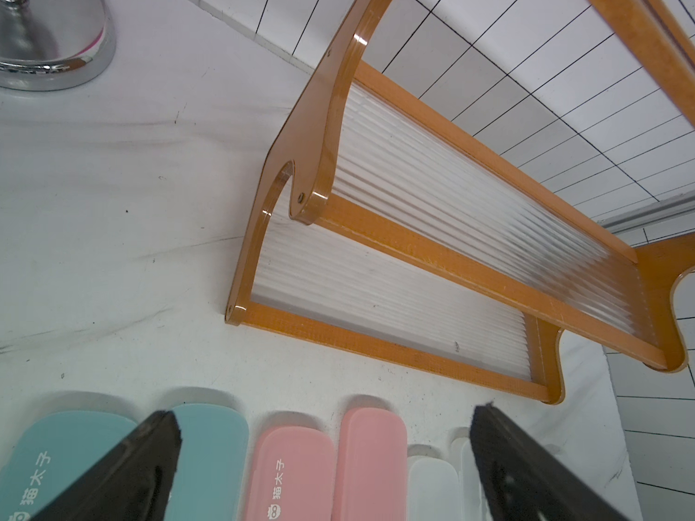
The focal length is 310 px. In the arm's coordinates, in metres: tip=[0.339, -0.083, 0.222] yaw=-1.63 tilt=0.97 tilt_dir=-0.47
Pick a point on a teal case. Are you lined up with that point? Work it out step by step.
Teal case: pixel (209, 475)
Going straight down, the gripper lands at: (188, 395)
Offset right in the picture ~ 0.019 m
Offset up in the picture ~ -0.052 m
Picture right, in the arm's axes = (cos(yaw), sin(yaw)) = (cos(-1.63), sin(-1.63)) = (-0.059, -0.998)
Picture up, in the arm's axes = (-sin(yaw), cos(yaw)) = (0.998, -0.059)
Move = offset right * picture right + offset up * picture up = 0.019 * (-0.059, -0.998) + (-0.052) * (0.998, -0.059) = (-0.053, -0.016) m
Goal = tip + move = (0.339, -0.083) + (-0.053, -0.016) = (0.286, -0.099) m
Length of the move = sqrt((-0.053)**2 + (-0.016)**2) = 0.055 m
Lined up (within 0.02 m)? 0.055 >= 0.02, so no
